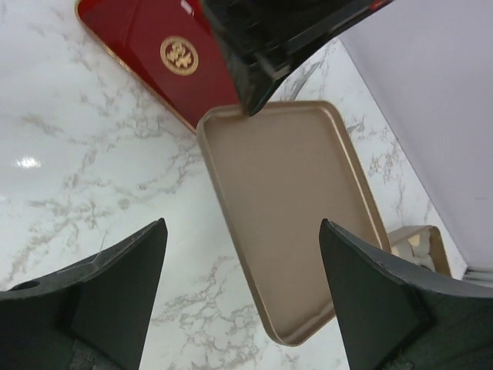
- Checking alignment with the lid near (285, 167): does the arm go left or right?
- Should be right.
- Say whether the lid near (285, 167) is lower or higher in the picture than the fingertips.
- The lid near (285, 167) is higher in the picture.
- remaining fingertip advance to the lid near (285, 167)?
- About 4.5 inches.
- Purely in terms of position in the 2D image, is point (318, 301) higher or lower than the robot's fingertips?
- Point (318, 301) is lower in the 2D image.
